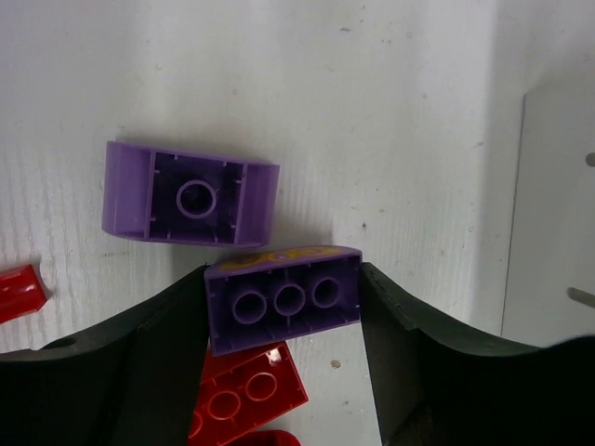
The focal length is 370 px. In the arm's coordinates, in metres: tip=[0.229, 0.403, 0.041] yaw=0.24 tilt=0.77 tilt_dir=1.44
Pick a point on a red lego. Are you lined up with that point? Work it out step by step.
Red lego: at (21, 293)
Going straight down, the gripper lands at: (286, 273)
Gap right in the image ~ -0.095 m
Gap up in the image ~ 0.000 m
Image right, in the arm's axes = (cos(yaw), sin(yaw)) = (cos(0.24), sin(0.24)) = (0.971, 0.238)
Image up, in the arm's axes = (-sin(yaw), cos(yaw)) = (-0.238, 0.971)
Move = gap right * image right + gap up * image up = -0.095 * (0.971, 0.238) + 0.000 * (-0.238, 0.971) = (-0.092, -0.023) m
Target = tip + move = (0.229, 0.403) + (-0.092, -0.023) = (0.137, 0.380) m
Length of the move = sqrt((-0.092)**2 + (-0.023)**2) = 0.095 m
Lined up (within 0.02 m)? 0.095 >= 0.02, so no
